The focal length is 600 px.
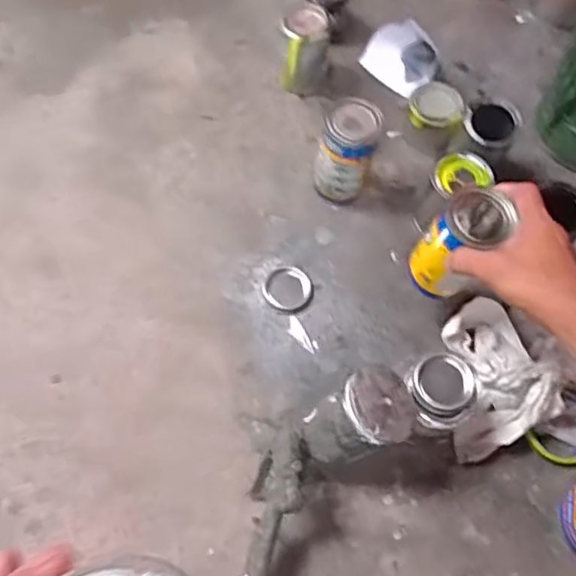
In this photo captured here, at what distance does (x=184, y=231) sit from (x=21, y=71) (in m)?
0.417

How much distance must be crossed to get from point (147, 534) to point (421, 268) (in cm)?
41.2

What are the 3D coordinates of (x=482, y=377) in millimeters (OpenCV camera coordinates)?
(225, 103, 697)

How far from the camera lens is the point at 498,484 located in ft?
2.234

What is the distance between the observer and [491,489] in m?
0.678

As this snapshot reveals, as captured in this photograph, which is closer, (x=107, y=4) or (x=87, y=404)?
(x=87, y=404)

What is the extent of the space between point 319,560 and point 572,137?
0.647 m

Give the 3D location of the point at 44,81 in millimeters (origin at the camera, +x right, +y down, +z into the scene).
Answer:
(-377, -320, 934)

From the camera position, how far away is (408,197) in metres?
0.855

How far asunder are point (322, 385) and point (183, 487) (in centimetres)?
19.5

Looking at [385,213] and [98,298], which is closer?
[98,298]

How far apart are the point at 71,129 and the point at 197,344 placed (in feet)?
1.255

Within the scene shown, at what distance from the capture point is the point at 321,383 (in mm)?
720

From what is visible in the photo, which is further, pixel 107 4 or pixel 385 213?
pixel 107 4

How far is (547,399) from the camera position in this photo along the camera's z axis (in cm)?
66.4

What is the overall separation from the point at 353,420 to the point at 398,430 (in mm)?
43

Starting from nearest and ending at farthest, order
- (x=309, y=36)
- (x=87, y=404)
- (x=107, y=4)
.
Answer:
1. (x=87, y=404)
2. (x=309, y=36)
3. (x=107, y=4)

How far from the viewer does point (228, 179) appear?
0.847 m

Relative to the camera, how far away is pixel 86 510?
65.5 cm

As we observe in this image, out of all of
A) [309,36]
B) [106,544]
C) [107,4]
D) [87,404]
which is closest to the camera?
[106,544]

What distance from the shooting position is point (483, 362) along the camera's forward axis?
70.9cm

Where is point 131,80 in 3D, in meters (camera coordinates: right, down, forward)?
(-0.236, -0.314, 0.911)

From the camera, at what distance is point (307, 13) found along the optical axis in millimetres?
866
